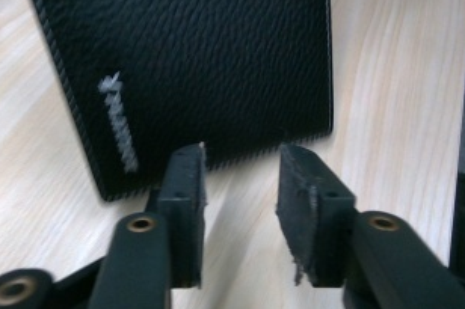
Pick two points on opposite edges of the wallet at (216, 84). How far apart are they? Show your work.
Actual span ≈ 10.4 cm
Endpoints: (62, 84), (331, 84)
Apparent span = 331 - 62 = 269 px
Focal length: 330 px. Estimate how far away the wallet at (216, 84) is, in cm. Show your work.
Distance from the camera = focal length × actual span / apparent span = 330 × 10.4 / 269 = 12.8 cm
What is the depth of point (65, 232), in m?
0.13
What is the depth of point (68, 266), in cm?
12.2
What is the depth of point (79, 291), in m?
0.06
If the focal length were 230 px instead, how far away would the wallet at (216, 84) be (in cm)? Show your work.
Distance from the camera = focal length × actual span / apparent span = 230 × 10.4 / 269 = 8.9 cm
